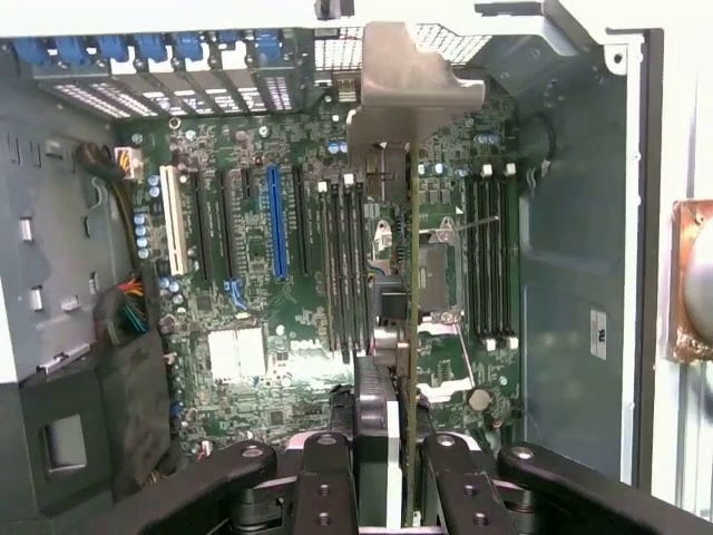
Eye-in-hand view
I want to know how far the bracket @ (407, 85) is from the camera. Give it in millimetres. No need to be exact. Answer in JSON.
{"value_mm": 91}
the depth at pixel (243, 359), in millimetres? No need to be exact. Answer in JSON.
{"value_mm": 370}
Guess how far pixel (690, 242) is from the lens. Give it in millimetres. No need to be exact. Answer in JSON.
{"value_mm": 409}
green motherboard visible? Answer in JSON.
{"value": true}
